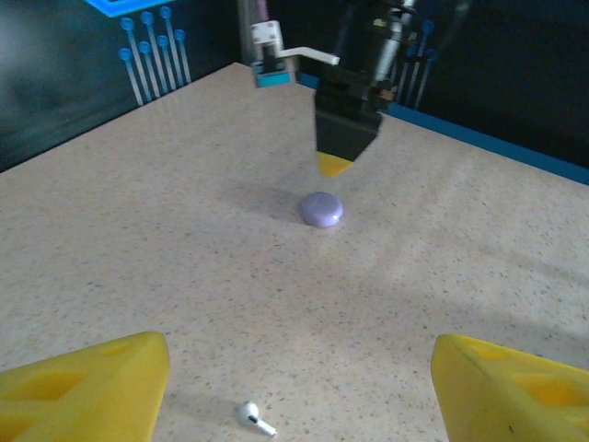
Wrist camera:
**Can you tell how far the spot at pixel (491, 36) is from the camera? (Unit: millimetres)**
The camera is 513 millimeters from the spot at pixel (491, 36).

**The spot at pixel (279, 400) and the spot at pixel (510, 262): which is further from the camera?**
The more distant is the spot at pixel (510, 262).

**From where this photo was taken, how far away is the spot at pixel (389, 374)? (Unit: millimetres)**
Estimated at 306 millimeters.

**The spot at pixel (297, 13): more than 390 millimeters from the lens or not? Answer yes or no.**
yes

